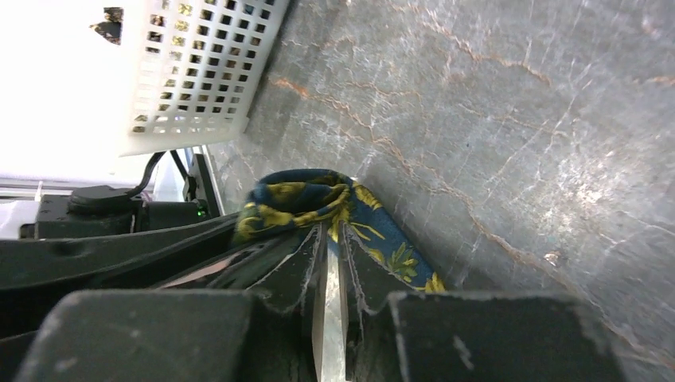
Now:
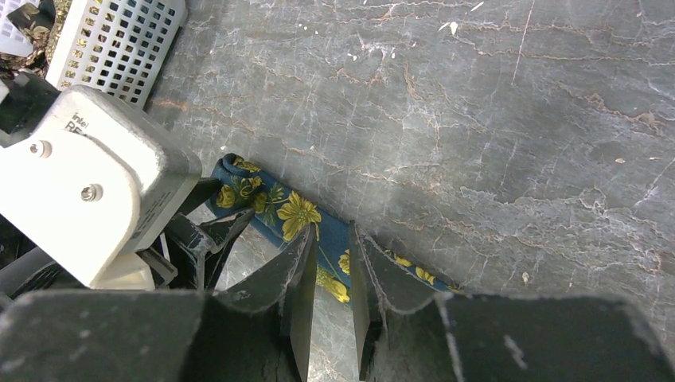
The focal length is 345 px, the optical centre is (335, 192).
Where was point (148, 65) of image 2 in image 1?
[260, 27]
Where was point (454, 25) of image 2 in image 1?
out of view
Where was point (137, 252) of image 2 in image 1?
out of view
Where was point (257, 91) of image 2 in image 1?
[425, 88]
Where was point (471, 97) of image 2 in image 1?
out of view
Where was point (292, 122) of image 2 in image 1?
[502, 175]
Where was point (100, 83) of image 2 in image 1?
[196, 59]
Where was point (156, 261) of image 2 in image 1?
moved
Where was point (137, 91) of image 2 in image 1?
[247, 64]
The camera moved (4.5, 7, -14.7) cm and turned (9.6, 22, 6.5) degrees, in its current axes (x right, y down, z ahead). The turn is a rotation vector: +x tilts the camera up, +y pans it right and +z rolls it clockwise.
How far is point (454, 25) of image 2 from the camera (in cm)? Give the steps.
Same point in image 1: out of view, so can't triangulate
Depth by eye: about 22.0 cm
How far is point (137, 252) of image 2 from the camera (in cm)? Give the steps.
Same point in image 1: out of view, so can't triangulate
Depth by eye: about 13.9 cm
